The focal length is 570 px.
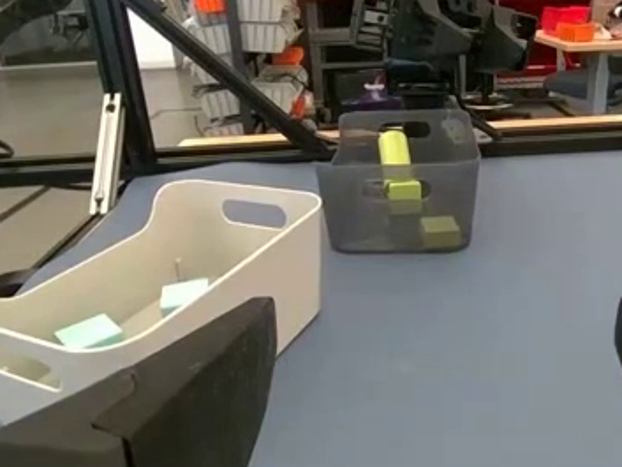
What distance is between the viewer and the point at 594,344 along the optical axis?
34.0cm

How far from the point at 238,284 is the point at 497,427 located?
15.5cm

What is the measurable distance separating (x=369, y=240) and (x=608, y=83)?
257.2 centimetres

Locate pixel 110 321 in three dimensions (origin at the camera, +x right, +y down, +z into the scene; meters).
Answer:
(-0.123, 0.055, 0.376)

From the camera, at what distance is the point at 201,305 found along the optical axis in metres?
0.281

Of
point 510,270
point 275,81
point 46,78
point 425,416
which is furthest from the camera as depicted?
point 46,78

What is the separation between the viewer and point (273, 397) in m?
0.339

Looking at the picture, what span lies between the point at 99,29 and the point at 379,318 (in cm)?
46.7

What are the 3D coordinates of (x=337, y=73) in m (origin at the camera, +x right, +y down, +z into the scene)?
(0.187, -1.068, 3.788)

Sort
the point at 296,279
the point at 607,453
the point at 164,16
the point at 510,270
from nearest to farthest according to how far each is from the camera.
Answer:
1. the point at 607,453
2. the point at 296,279
3. the point at 510,270
4. the point at 164,16

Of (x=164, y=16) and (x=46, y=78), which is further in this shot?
(x=46, y=78)

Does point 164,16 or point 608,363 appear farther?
point 164,16

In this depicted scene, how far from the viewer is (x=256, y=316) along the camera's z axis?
0.318 feet

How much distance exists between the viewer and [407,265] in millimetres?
466

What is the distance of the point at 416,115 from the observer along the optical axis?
0.571m

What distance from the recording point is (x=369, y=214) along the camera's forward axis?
460 mm

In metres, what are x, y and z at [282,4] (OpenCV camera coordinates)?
(-0.113, -0.980, 2.450)

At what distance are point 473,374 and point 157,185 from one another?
47.2cm

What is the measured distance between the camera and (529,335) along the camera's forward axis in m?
0.358

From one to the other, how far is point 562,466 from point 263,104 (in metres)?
0.523

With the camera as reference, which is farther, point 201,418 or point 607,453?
point 607,453

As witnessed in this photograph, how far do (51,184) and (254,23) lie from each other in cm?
193.9

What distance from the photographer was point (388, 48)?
0.491 m
